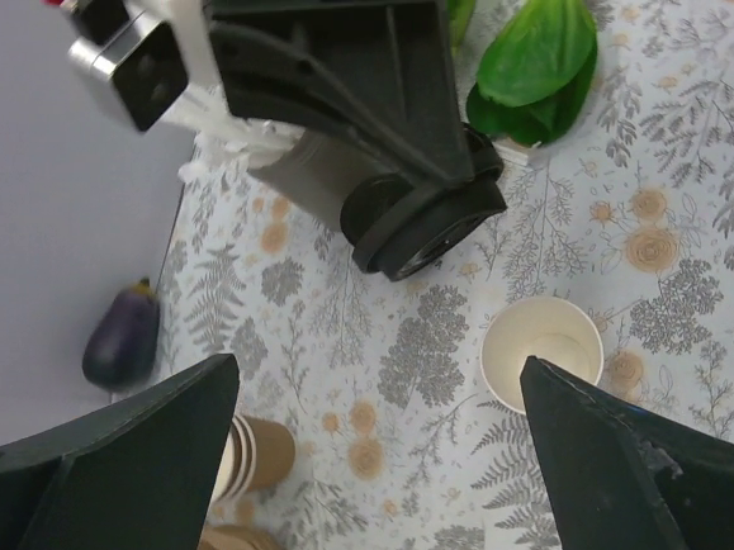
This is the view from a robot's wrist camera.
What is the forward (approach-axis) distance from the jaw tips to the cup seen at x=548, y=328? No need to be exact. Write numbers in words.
Seven inches.
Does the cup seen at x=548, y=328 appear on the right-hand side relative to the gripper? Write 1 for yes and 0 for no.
1
